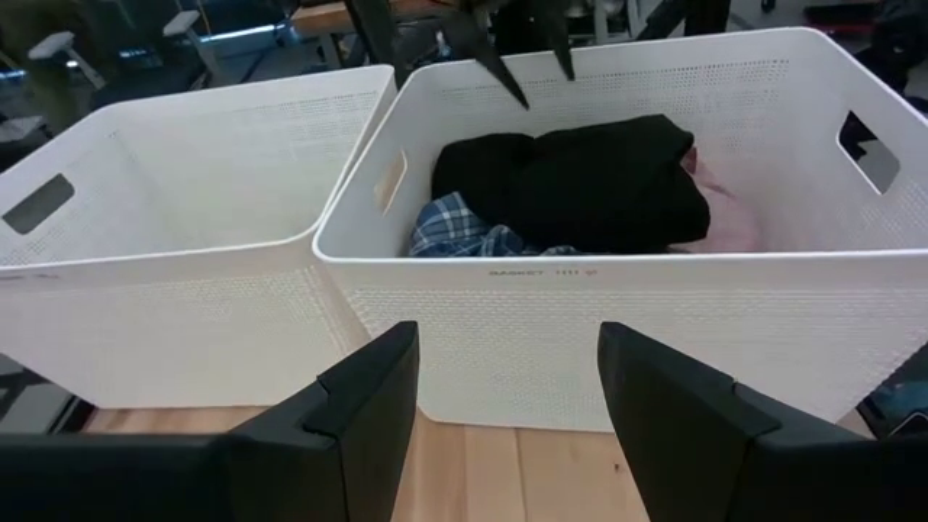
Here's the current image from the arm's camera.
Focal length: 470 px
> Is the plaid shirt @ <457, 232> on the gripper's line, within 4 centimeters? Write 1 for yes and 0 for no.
0
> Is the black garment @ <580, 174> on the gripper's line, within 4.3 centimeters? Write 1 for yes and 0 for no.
0
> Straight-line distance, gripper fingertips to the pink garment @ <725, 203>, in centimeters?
42.4 centimeters
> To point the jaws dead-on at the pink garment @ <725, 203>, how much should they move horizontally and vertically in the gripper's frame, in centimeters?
23.7 centimeters right, then 4.3 centimeters down
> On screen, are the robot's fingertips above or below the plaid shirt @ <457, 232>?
below
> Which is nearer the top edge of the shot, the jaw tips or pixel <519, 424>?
the jaw tips
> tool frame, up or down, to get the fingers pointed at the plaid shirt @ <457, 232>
down
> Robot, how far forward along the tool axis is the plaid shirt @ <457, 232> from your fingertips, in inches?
11.4 inches
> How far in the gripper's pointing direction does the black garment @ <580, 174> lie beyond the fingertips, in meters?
0.299 meters
